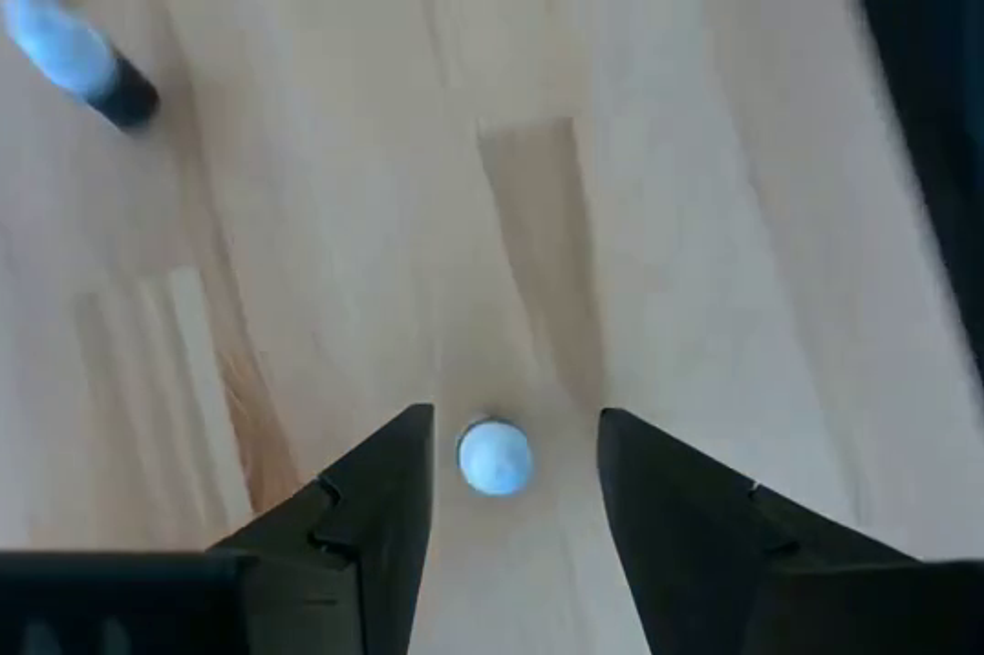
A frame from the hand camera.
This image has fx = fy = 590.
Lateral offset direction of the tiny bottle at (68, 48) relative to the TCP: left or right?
Left.

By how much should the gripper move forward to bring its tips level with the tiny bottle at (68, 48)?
72 mm.

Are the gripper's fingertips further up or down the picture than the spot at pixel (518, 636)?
Up.

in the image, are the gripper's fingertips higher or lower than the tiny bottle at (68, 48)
Lower.

